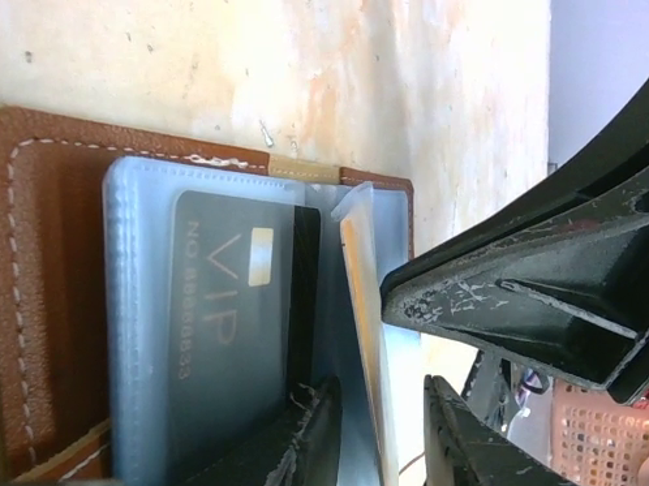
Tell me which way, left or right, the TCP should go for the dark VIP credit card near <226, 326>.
left
